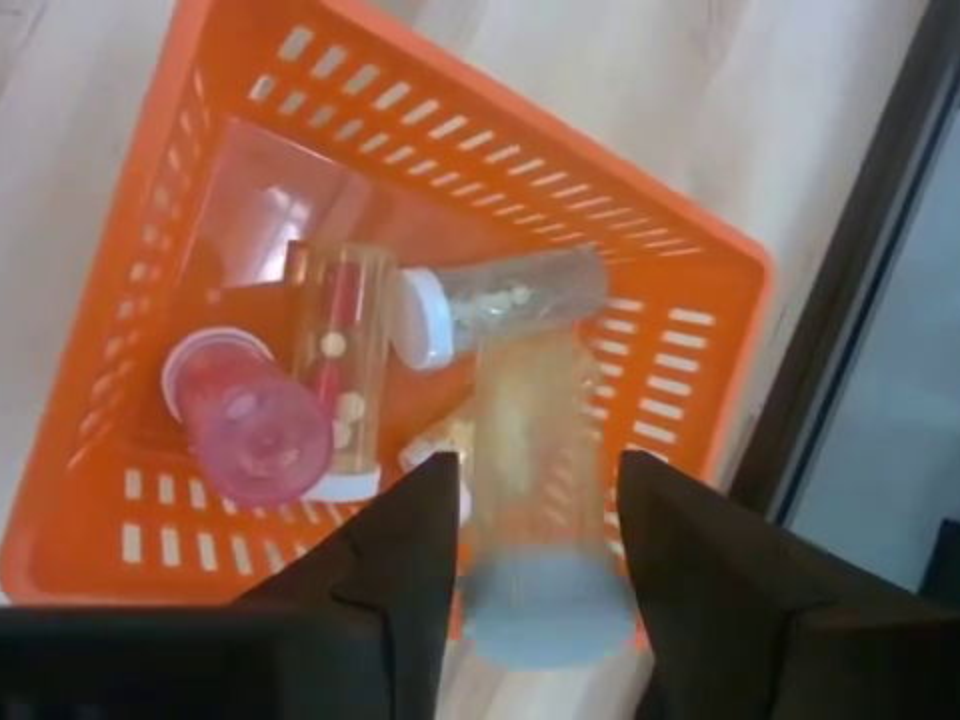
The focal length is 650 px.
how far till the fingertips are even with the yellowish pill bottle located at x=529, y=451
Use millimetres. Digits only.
5
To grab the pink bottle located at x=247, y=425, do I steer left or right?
left
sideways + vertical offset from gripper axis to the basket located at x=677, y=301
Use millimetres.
46 right, 7 up
